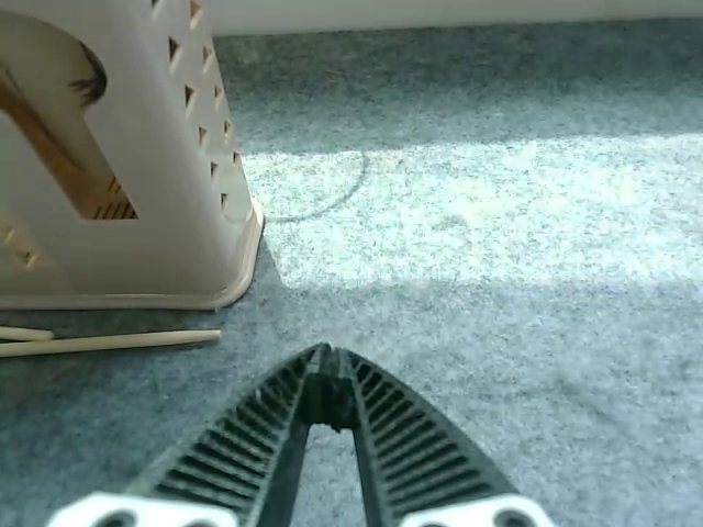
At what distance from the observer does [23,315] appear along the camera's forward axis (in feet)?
0.739

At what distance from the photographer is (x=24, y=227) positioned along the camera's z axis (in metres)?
0.187

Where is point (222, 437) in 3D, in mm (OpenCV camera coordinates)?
(-25, 30, 86)

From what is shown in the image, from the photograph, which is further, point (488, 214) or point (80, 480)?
point (488, 214)

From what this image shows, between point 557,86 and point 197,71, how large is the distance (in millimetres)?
257

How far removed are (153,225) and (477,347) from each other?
0.139 metres

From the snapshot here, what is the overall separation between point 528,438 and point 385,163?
169mm

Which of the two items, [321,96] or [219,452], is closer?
[219,452]

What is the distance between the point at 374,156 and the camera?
0.962 feet

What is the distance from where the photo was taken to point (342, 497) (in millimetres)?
174

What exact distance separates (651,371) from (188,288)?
198 millimetres

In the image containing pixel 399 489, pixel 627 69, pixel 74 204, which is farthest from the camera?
pixel 627 69

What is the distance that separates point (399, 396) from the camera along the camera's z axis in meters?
0.102

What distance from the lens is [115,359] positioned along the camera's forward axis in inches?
8.26

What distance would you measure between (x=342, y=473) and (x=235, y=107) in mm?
247

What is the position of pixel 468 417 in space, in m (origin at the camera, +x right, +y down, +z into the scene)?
(0.040, 0.059, 0.191)

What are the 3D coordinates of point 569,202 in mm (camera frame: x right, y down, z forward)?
(110, -33, 265)

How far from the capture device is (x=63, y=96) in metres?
0.147

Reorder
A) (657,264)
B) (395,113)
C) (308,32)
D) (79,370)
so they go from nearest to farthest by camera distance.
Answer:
(79,370)
(657,264)
(395,113)
(308,32)

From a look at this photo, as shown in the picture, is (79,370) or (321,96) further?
(321,96)

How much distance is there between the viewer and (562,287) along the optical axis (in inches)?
9.06

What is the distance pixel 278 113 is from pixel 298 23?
0.373 feet

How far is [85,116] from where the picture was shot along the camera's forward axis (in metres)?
0.147
